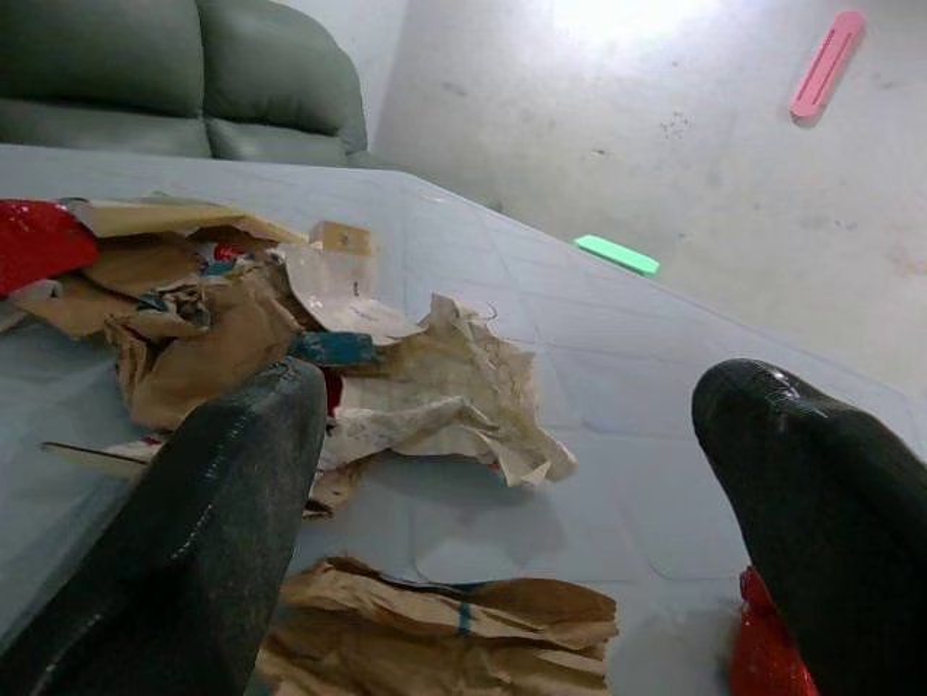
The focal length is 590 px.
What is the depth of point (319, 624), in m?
0.166
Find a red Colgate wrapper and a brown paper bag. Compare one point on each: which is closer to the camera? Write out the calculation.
Red Colgate wrapper: pixel (44, 239), depth: about 28.7 cm
Brown paper bag: pixel (362, 631), depth: about 16.2 cm
Compare the depths: 16.2 < 28.7
Closer: brown paper bag
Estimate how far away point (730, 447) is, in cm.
9.4
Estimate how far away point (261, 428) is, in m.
0.074
